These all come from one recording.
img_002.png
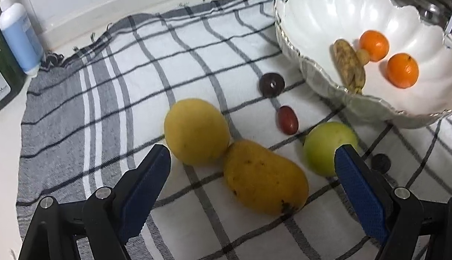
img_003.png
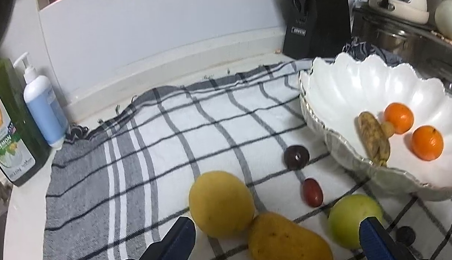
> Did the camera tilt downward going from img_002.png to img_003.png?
no
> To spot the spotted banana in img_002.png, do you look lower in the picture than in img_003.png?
no
